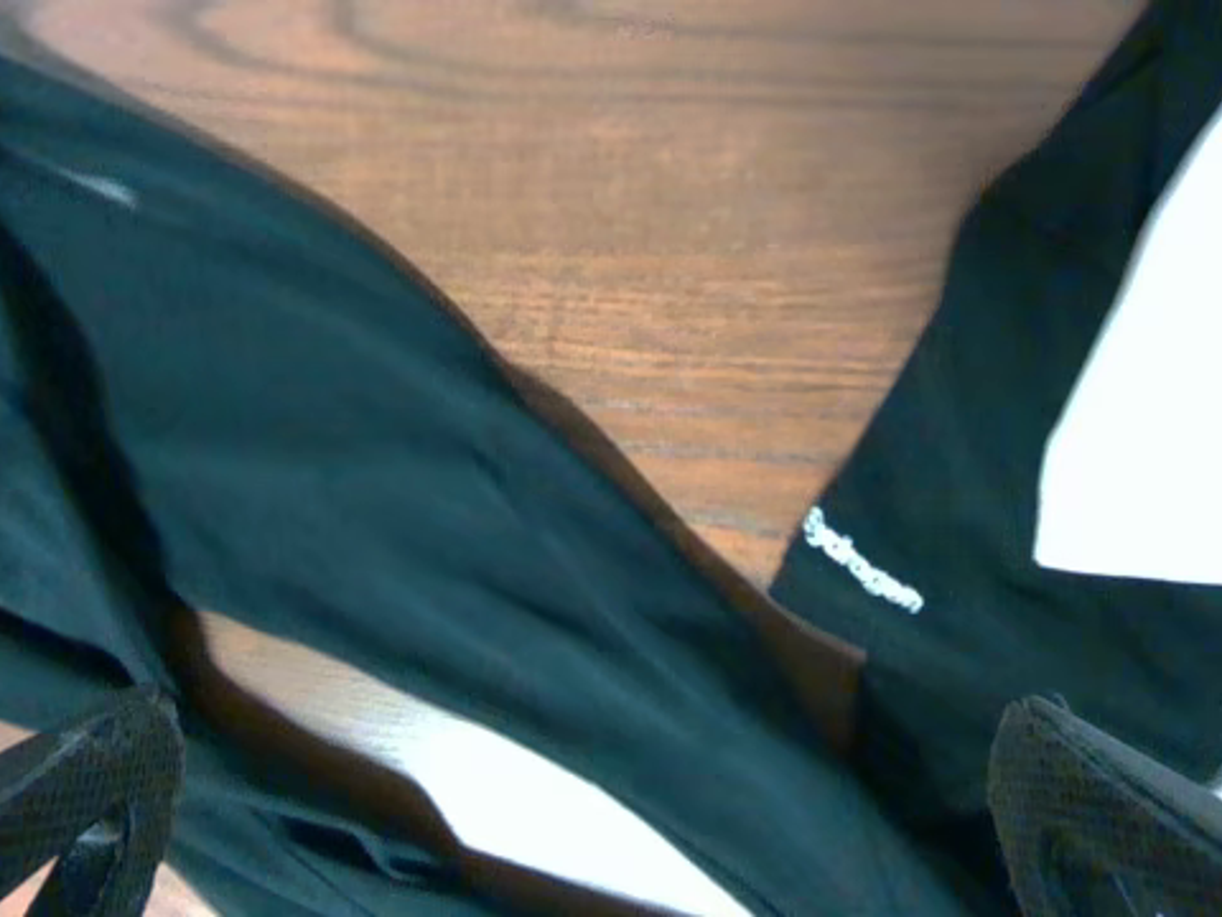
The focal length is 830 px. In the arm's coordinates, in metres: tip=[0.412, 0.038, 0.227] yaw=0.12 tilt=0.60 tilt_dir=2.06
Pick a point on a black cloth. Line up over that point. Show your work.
Black cloth: pixel (1157, 653)
Going straight down, the gripper lands at: (732, 622)
Gap right in the image ≈ 0.138 m
Gap up in the image ≈ -0.006 m
Image right, in the arm's axes = (cos(yaw), sin(yaw)) = (cos(0.12), sin(0.12)) = (0.993, 0.120)
Image up, in the arm's axes = (-sin(yaw), cos(yaw)) = (-0.120, 0.993)
Move = gap right × image right + gap up × image up = 0.138 × (0.993, 0.120) + (-0.006) × (-0.120, 0.993) = (0.138, 0.011) m
New position = tip + move = (0.412, 0.038) + (0.138, 0.011) = (0.550, 0.049) m
Length of the move = √(0.138² + 0.011²) = 0.138 m
Already lined up (within 0.02 m)? 0.138 ≥ 0.02, so no
